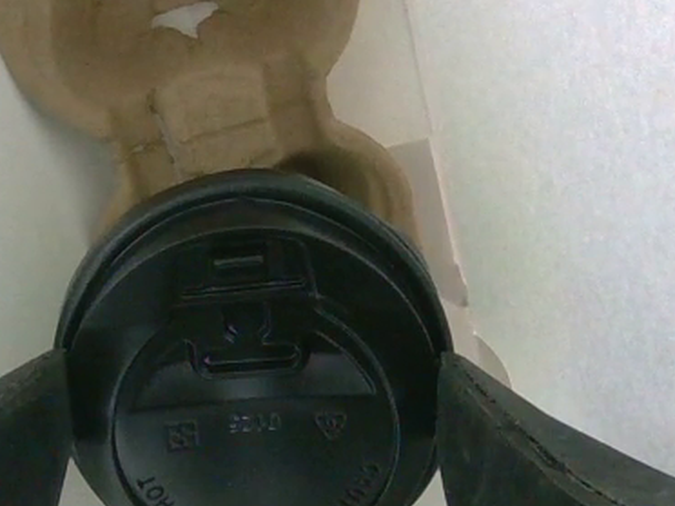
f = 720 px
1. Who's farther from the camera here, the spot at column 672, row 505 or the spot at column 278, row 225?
The spot at column 278, row 225
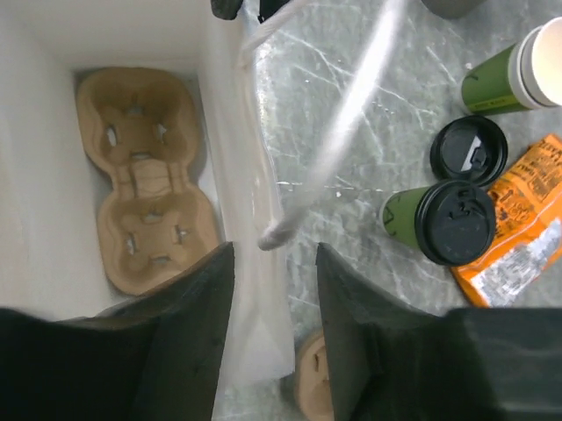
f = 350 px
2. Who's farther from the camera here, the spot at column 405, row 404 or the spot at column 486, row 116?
The spot at column 486, row 116
